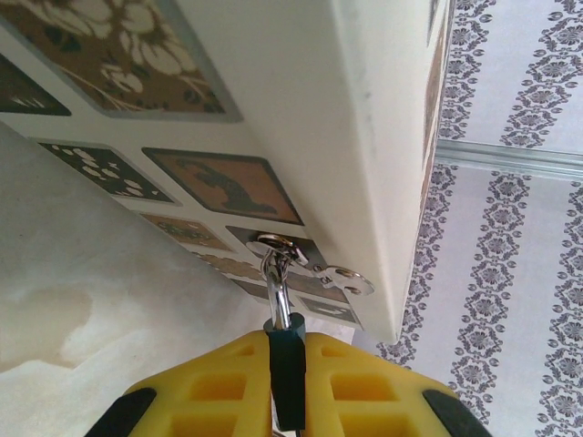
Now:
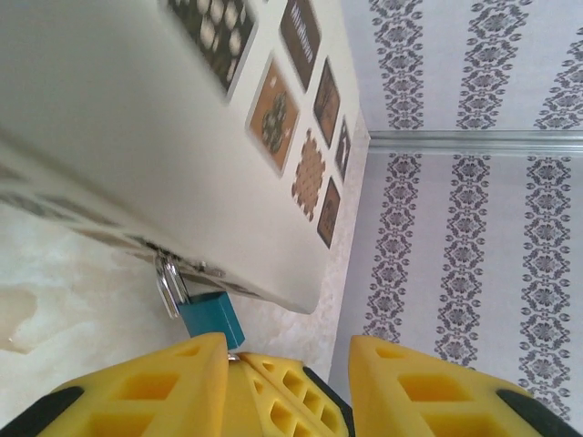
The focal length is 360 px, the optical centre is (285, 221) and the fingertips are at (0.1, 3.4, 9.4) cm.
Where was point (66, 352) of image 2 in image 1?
[113, 366]
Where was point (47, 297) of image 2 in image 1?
[103, 300]
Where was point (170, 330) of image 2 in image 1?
[217, 340]
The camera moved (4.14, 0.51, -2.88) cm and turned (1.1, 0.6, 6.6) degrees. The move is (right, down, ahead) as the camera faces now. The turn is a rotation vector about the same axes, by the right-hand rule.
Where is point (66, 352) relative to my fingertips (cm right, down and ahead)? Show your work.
In image 1: (113, 366)
Lens distortion: small
Without the rotation = (113, 366) rotated by (-1.1, -0.6, -6.6) degrees = (125, 394)
Parallax in x = 125 − 66 = 59 px
Pixels from centre = 125 − 285 = -160 px
Depth = (focal length × move right − pixels from centre × move ahead) / parallax = (360 × 4.14 − (-160) × (-2.88)) / 59 = (1490.4 − 460.8) / 59 = 1029.6 / 59 = 17.5 cm
Right of the camera ≈ -10.8 cm
Down from the camera ≈ 6.5 cm
From the fingertips = (right, down, depth) − fingertips = (-10.8, 6.5, 17.5) − (0.1, 3.4, 9.4) = (-10.9, 3.1, 8.1) cm
Would closing now pinch that exact spot? no
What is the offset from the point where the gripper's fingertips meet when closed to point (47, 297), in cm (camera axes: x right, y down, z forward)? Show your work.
In image 1: (103, 300)
Lens distortion: small
Without the rotation = (103, 300) rotated by (-1.1, -0.6, -6.6) degrees = (108, 329)
Parallax in x = 108 − 47 = 61 px
Pixels from centre = 108 − 285 = -177 px
Depth = (focal length × move right − pixels from centre × move ahead) / parallax = (360 × 4.14 − (-177) × (-2.88)) / 61 = (1490.4 − 509.76) / 61 = 980.64 / 61 = 16.1 cm
Right of the camera ≈ -10.8 cm
Down from the camera ≈ 3.4 cm
From the fingertips = (right, down, depth) − fingertips = (-10.8, 3.4, 16.1) − (0.1, 3.4, 9.4) = (-10.9, 0.0, 6.7) cm
Would closing now pinch that exact spot? no
